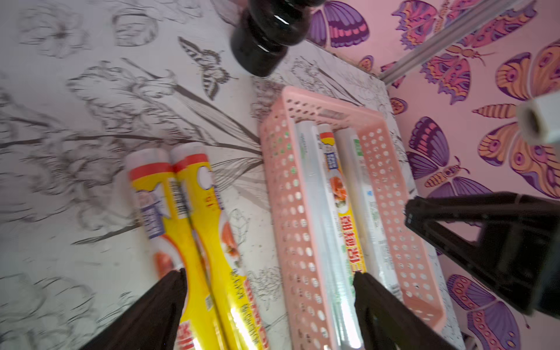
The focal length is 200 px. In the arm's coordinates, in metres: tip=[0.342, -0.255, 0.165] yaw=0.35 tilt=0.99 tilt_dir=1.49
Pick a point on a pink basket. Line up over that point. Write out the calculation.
Pink basket: pixel (300, 105)
Where the gripper would land: (203, 270)
Gap right in the picture ≈ 0.094 m
Gap up in the picture ≈ 0.194 m
Picture right, in the arm's axes = (cos(yaw), sin(yaw)) = (cos(0.35), sin(0.35)) = (0.939, 0.343)
Picture up, in the arm's axes = (-sin(yaw), cos(yaw)) = (-0.343, 0.939)
Move = gap right × picture right + gap up × picture up = 0.094 × (0.939, 0.343) + 0.194 × (-0.343, 0.939) = (0.022, 0.214) m
Target = tip + move = (0.342, -0.255) + (0.022, 0.214) = (0.364, -0.041) m
Length of the move = √(0.022² + 0.214²) = 0.215 m
Lined up to begin with (within 0.02 m)? 0.215 ≥ 0.02, so no
